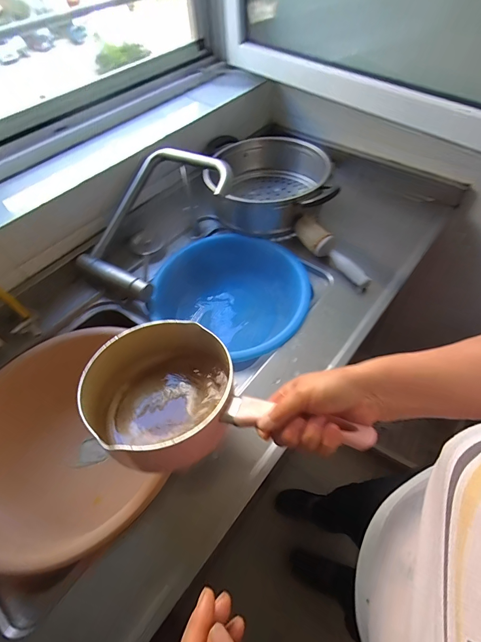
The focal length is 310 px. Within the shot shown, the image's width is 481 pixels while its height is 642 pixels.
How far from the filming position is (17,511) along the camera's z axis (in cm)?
49.3

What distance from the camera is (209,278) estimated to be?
0.758 metres

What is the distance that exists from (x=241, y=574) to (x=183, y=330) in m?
0.946

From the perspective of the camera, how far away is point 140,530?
49.2 cm

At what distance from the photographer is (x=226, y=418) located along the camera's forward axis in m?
0.357

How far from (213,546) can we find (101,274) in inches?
20.89

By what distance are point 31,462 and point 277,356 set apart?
46.6cm

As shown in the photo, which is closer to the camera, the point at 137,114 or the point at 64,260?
the point at 64,260

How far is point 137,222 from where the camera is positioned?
2.410ft

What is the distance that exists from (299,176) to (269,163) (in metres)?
0.090

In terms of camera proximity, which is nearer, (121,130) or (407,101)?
(407,101)

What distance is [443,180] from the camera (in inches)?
30.22

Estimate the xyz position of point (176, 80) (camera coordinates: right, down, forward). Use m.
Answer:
(-0.165, -0.617, 0.805)

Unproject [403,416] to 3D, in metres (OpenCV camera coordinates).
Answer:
(0.161, 0.095, 0.311)

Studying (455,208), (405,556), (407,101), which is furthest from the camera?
(455,208)

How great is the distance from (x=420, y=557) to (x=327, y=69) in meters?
0.814

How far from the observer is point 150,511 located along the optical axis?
0.508 meters

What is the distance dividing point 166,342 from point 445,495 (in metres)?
0.357

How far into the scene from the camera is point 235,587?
3.151 feet

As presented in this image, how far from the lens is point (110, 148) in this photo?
32.29 inches

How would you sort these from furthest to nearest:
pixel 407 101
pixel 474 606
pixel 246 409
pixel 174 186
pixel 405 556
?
1. pixel 174 186
2. pixel 407 101
3. pixel 246 409
4. pixel 405 556
5. pixel 474 606

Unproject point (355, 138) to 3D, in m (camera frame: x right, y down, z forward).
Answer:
(0.309, -0.489, 0.843)

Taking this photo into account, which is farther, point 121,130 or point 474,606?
point 121,130
